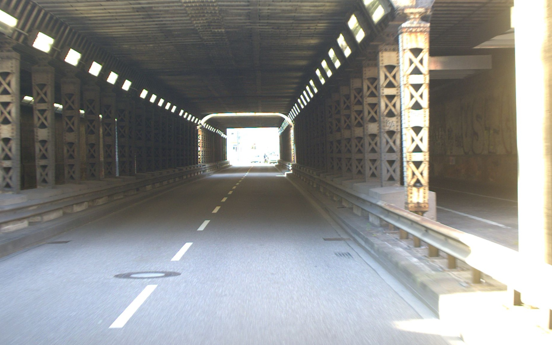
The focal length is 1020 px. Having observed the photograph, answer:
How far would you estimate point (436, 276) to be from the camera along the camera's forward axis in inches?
452

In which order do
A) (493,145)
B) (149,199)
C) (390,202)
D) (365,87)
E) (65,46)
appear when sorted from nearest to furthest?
1. (390,202)
2. (65,46)
3. (365,87)
4. (149,199)
5. (493,145)

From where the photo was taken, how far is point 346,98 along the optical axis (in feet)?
113

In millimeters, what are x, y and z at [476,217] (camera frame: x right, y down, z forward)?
(4059, 915, 20625)

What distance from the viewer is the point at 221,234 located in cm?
2029

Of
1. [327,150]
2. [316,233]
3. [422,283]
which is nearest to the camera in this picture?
[422,283]

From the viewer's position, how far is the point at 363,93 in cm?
2741

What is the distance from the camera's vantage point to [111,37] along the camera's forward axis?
26890mm

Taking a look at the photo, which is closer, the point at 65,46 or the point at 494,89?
the point at 65,46

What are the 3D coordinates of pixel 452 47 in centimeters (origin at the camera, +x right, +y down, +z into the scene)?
(541, -378, 3100)

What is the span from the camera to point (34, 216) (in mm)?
19590

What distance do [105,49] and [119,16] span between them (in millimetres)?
6392

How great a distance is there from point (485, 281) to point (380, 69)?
14.3m

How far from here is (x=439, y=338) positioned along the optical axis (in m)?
8.69

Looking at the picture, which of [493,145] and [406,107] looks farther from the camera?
[493,145]

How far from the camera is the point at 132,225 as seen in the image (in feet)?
77.5

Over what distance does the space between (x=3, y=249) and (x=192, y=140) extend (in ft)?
162

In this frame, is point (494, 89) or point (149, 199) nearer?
point (149, 199)

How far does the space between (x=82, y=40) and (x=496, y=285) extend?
57.7 ft

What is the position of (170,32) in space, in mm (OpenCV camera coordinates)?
(-2722, -3593, 26265)

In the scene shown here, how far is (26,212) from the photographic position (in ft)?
62.7

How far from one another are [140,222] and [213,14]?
5.41 metres

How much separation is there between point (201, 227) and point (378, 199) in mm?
4481
